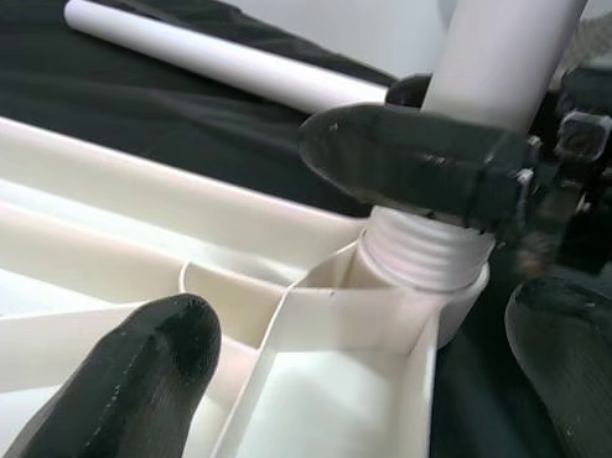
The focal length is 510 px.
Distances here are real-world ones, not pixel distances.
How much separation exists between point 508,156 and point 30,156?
20.1 centimetres

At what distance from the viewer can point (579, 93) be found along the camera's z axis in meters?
0.131

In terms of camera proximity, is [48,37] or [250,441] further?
[48,37]

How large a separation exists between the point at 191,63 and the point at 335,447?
0.311 m

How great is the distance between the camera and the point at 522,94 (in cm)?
14.3

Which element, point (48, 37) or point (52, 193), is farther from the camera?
point (48, 37)

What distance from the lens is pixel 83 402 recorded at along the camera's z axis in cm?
6.2

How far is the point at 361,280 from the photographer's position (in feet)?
0.634

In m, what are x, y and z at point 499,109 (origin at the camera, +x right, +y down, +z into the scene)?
(0.057, -0.035, 0.146)

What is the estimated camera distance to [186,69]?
38.8cm

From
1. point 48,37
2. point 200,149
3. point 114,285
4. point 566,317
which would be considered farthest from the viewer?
point 48,37

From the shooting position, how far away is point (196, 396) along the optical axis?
0.301 feet

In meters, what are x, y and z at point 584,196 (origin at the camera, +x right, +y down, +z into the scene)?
(0.072, -0.008, 0.127)

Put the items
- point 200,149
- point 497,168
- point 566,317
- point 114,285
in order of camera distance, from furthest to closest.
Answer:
point 200,149, point 114,285, point 497,168, point 566,317

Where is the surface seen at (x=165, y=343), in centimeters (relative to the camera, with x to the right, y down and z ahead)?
(-2.1, 1.8, 7.6)

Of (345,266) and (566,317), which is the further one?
(345,266)

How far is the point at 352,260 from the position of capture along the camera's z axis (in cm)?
19.7

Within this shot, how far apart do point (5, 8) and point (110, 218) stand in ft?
1.051

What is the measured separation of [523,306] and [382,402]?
0.306 ft

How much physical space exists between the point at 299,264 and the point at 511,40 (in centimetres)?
12.1

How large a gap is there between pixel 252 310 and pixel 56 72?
266 mm

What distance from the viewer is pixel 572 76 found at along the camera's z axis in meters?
0.135

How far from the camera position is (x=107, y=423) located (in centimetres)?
6.0
